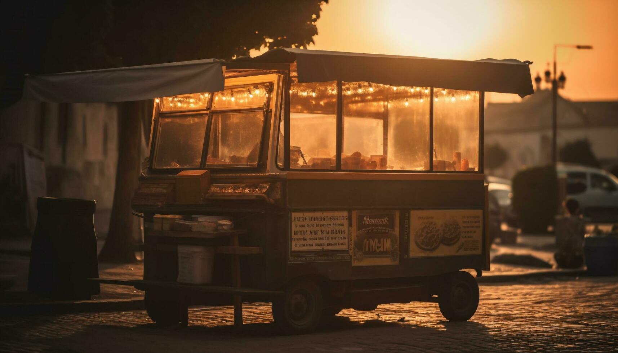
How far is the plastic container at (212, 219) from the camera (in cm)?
936.7
